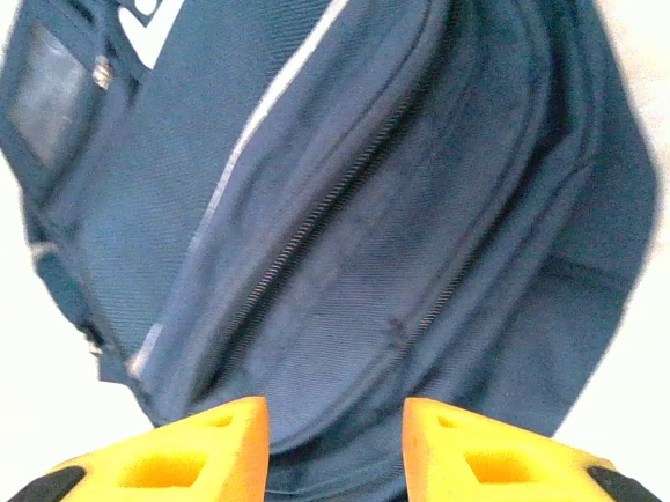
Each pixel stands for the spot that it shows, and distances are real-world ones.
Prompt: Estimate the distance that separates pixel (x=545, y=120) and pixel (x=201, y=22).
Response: 6.5 inches

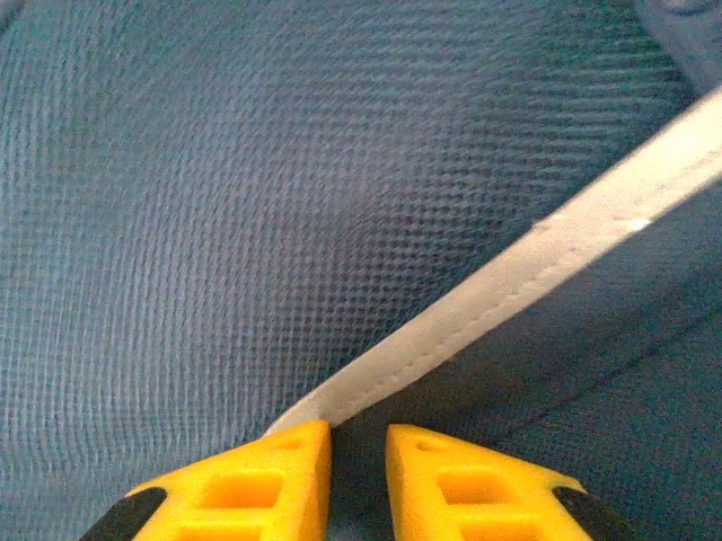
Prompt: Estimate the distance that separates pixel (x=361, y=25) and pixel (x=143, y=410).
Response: 3.4 inches

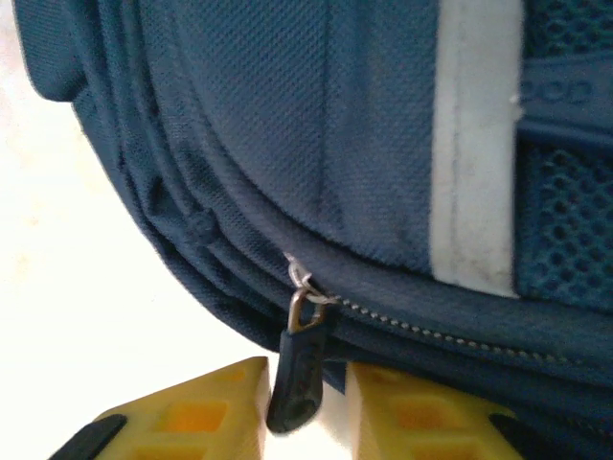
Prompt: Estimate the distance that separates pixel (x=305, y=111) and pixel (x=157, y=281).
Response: 3.9 inches

